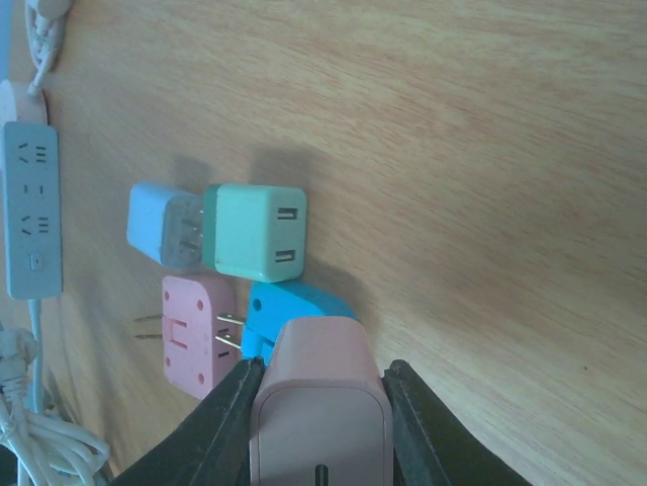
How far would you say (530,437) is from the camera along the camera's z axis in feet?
0.397

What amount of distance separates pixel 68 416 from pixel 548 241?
0.483m

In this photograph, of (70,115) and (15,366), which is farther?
(70,115)

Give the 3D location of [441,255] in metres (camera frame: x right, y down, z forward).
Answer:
(0.042, 0.005, 0.138)

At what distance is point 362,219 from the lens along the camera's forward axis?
15.9cm

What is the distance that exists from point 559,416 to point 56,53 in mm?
486

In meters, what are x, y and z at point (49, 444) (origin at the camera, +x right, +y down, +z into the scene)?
(-0.215, 0.162, 0.312)

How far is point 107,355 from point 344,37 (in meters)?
0.318

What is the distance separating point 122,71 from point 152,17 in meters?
0.053

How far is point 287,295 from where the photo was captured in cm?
16.5

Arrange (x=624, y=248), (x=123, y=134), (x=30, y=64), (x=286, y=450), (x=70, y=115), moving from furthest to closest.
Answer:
(x=30, y=64)
(x=70, y=115)
(x=123, y=134)
(x=624, y=248)
(x=286, y=450)

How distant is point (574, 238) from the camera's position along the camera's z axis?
11.1 centimetres

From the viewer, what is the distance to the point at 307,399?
79 mm

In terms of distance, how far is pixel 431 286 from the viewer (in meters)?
0.141

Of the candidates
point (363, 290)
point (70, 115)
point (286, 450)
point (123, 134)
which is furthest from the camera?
point (70, 115)

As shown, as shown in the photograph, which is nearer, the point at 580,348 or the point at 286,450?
the point at 286,450

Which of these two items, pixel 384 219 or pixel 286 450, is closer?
pixel 286 450

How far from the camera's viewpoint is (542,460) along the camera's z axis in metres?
0.119

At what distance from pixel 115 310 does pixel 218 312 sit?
0.164 m

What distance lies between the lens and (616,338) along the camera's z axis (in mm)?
106

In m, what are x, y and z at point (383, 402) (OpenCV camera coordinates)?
(0.013, 0.033, 0.080)

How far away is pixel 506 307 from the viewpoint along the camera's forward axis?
0.124 metres

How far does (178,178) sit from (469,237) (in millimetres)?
187
